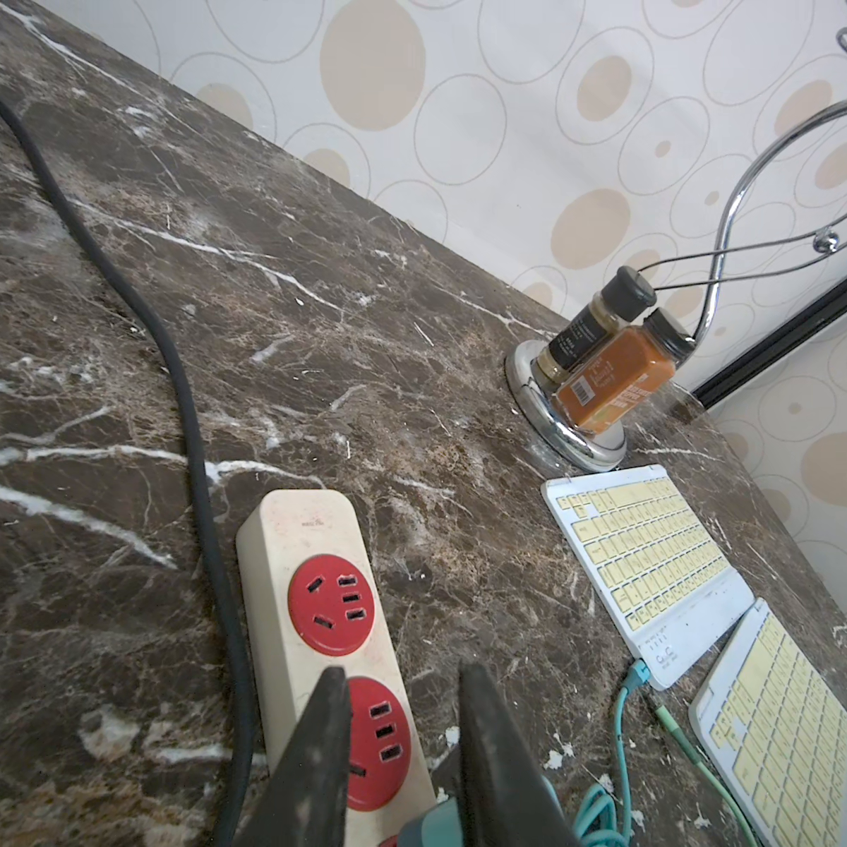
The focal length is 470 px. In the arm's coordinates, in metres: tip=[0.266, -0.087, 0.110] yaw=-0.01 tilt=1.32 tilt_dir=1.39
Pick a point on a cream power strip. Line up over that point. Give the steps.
Cream power strip: pixel (315, 613)
Where the gripper would land: (232, 789)
Offset right in the picture ~ 0.011 m
Offset up in the picture ~ 0.048 m
Picture right, in the arm's axes = (cos(yaw), sin(yaw)) = (cos(-0.01), sin(-0.01)) = (1.000, -0.010)
Picture up, in the arm's axes = (-sin(yaw), cos(yaw)) = (0.010, 1.000)
Move = offset right * picture right + offset up * picture up = 0.011 * (1.000, -0.010) + 0.048 * (0.010, 1.000) = (0.011, 0.048) m
New position = tip + move = (0.266, -0.087) + (0.011, 0.048) = (0.277, -0.039) m
Distance to move = sqrt(0.011**2 + 0.048**2) = 0.049 m
Lined up to begin with (within 0.02 m)? 0.049 >= 0.02, so no
